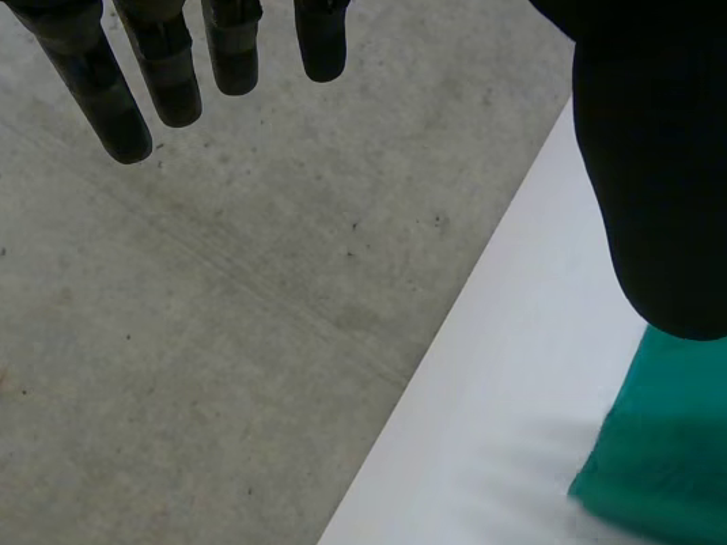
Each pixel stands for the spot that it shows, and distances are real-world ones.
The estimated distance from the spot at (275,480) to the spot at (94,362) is 25.0 cm.
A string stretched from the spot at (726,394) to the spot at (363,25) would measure 67.3 cm.
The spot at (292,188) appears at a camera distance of 69.0 cm.
